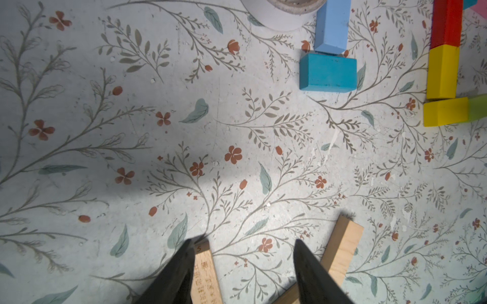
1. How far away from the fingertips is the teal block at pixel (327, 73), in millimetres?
164
